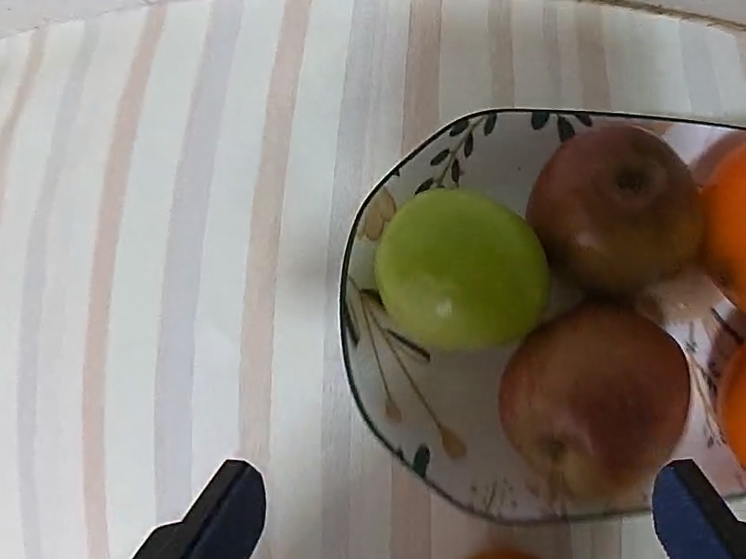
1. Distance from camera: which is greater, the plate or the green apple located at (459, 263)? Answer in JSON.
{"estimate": "plate"}
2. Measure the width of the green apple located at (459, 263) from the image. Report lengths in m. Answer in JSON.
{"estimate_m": 0.055}
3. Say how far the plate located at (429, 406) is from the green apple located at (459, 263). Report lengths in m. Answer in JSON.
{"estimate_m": 0.062}
